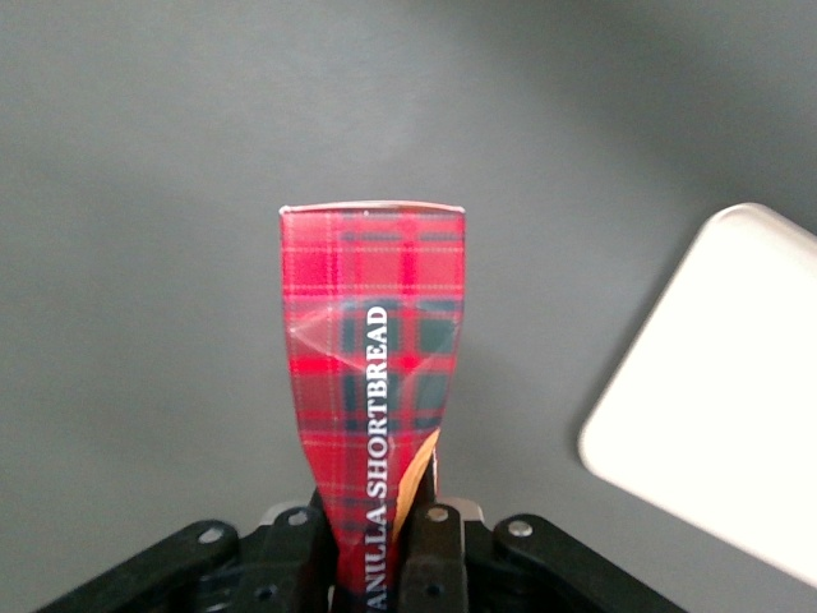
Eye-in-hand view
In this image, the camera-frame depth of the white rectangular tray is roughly 17.6 inches.
